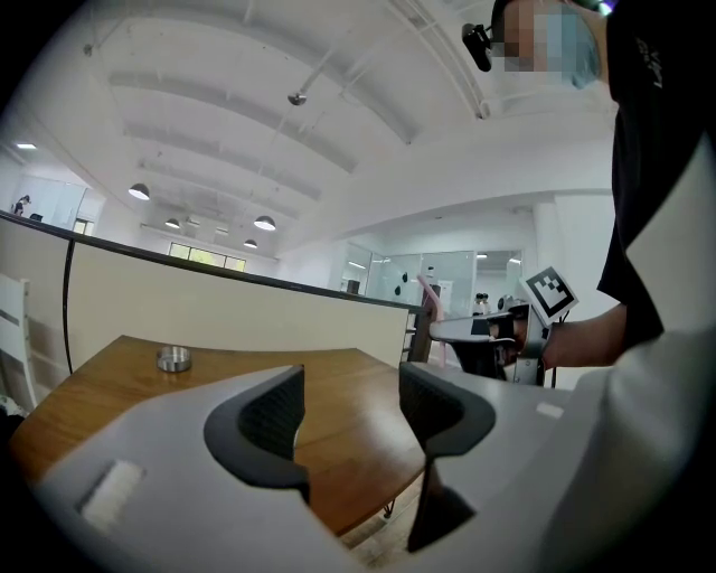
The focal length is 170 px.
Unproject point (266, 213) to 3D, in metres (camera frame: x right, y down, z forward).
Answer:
(-2.798, -2.244, 4.791)

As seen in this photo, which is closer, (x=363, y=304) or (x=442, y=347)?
(x=442, y=347)

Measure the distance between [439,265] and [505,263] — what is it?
4.886 feet

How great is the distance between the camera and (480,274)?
332.7 cm

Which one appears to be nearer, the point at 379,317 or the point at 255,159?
the point at 379,317

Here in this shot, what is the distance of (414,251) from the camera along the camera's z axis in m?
4.17

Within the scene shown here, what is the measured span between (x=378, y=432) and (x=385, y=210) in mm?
2660

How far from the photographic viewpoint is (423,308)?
1.67 meters

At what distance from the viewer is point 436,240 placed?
370.2cm

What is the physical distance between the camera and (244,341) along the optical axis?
1.789ft

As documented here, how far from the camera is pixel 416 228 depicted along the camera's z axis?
395.4 centimetres

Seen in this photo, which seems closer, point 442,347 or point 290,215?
point 442,347

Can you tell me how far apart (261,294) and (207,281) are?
0.647 feet

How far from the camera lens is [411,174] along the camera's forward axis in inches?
85.19

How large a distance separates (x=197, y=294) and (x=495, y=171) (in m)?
2.43

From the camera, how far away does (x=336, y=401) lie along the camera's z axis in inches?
15.04

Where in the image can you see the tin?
[173, 358]

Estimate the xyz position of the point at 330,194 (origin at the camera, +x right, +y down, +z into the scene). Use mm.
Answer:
(-639, -2361, 4119)
